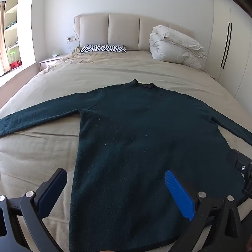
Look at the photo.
### Is it the case that the rolled white duvet at x=175, y=50 is closer to the camera than the point at x=141, y=76?
a) No
b) Yes
a) No

### The zebra-print pillow at x=103, y=48 nearer to the lens than the dark green long-sleeved sweater at x=134, y=126?
a) Yes
b) No
b) No

### what is the distance from camera to the point at x=149, y=50 minus the distance to the point at x=176, y=150
a) 65.6 centimeters
b) 132.6 centimeters
b) 132.6 centimeters

### The beige bed at x=37, y=155 is how far from the camera?
a) 37.8 centimeters
b) 22.0 centimeters
b) 22.0 centimeters

### Would the point at x=152, y=219 be farther from the viewpoint than the point at x=55, y=56?
a) Yes
b) No
b) No

### How far does the camera sit from the point at x=42, y=60?
a) 159.1 centimeters
b) 80.5 centimeters
a) 159.1 centimeters

